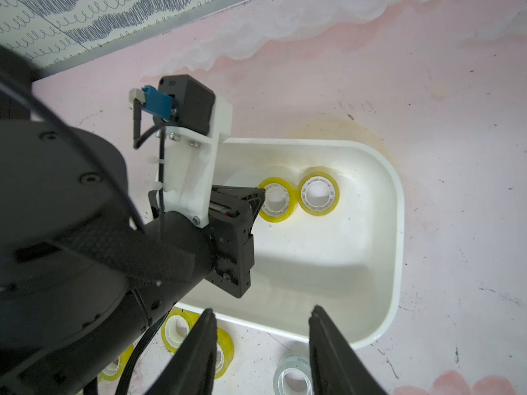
Question: Do you need to move left to be aligned with the greyish-white roll at (290, 362)? (yes/no)
Answer: no

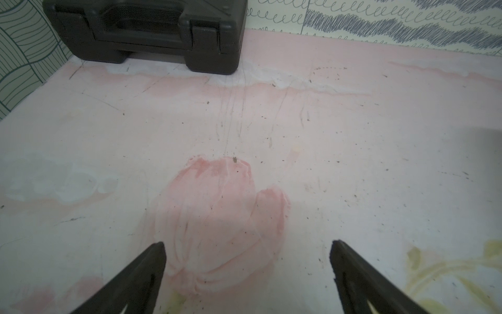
Question: Do you need to move left to be aligned with the black moulded case at (146, 32)? (yes/no)
Answer: yes

